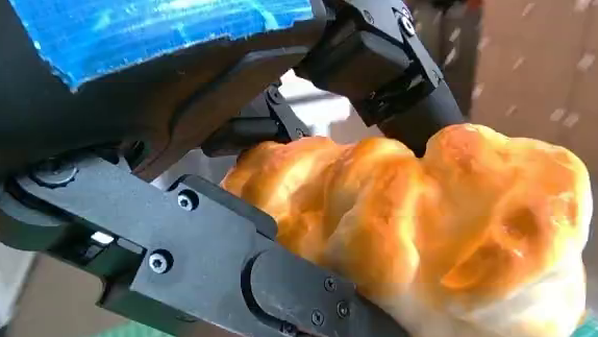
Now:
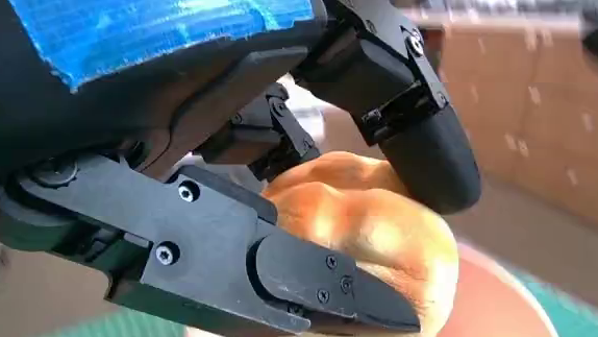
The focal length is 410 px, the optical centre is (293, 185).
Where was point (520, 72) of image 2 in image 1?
[570, 36]
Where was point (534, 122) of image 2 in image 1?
[584, 91]
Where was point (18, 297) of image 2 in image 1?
[59, 274]
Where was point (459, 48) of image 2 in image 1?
[503, 11]
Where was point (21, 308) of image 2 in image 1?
[62, 284]
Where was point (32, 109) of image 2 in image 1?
on the gripper
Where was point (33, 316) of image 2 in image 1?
[74, 292]
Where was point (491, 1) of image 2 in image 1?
out of view
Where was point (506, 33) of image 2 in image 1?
out of view
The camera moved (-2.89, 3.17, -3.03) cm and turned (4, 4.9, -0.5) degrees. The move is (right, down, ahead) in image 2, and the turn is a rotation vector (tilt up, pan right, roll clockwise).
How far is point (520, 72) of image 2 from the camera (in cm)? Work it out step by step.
Match in image 1: (570, 36)
Lens distortion: small
With the camera's turn undone = (570, 36) rotated by (-4, -4.9, 0.5) degrees = (517, 76)
Disparity in y = 76 - 72 = 4 px, too small to triangulate
Depth by eye ≈ 210.2 cm
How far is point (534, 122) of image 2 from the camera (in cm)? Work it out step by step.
Match in image 1: (584, 91)
Lens distortion: small
With the camera's turn undone = (584, 91) rotated by (-4, -4.9, 0.5) degrees = (532, 127)
Disparity in y = 127 - 122 = 5 px, too small to triangulate
Depth by eye ≈ 206.7 cm
